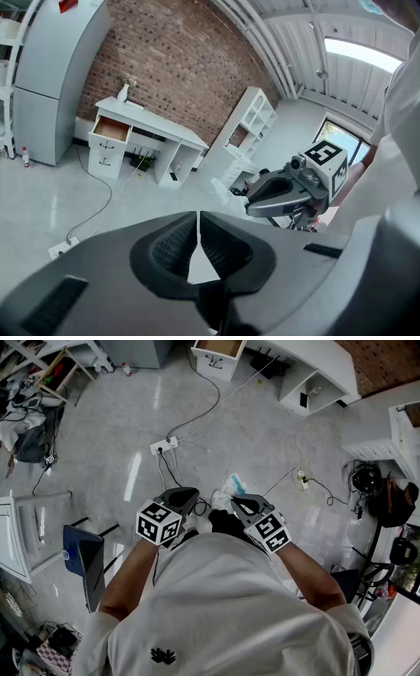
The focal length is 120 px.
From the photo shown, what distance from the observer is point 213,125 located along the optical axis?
2.276 meters

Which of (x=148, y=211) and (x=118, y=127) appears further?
(x=148, y=211)

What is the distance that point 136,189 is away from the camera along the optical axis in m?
1.335

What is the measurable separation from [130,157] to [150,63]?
146.8cm

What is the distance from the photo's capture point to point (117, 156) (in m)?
1.058

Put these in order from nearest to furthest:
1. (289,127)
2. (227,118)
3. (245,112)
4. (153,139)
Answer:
(153,139) < (245,112) < (227,118) < (289,127)

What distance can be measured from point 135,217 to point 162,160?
92.7cm

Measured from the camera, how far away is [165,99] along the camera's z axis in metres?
1.507

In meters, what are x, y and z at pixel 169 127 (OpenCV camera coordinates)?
(-0.514, -0.508, 1.367)

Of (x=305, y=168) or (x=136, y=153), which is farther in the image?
(x=136, y=153)

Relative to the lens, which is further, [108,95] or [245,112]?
[245,112]

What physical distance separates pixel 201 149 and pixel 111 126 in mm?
1154

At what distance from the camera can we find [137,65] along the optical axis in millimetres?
1007

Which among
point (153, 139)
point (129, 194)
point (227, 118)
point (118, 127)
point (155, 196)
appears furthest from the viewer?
point (227, 118)

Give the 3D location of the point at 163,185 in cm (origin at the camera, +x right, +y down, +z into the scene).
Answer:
(-71.3, 28.4, 171.2)

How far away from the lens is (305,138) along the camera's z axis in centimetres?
234.4

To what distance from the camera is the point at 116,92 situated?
108.5 cm

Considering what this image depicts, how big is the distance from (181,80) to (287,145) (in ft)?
9.016

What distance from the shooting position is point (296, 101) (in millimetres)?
2526

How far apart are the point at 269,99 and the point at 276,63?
1039 mm

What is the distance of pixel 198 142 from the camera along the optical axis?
1.592 meters

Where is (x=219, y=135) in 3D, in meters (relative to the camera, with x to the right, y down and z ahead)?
(0.211, -0.684, 2.398)

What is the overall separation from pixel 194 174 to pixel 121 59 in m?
2.464
